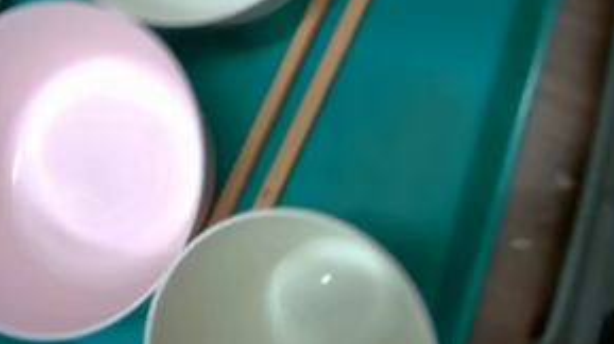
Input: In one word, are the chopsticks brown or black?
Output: Brown
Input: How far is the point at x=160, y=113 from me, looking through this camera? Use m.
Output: 0.280 m
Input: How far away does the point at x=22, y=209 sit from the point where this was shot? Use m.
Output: 0.290 m
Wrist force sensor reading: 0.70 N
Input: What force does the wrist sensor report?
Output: 0.70 N
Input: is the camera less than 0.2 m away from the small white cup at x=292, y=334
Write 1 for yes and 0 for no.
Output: 0
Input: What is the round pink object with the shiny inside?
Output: A pink bowl
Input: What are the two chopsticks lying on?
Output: The chopsticks are lying on a teal tray.
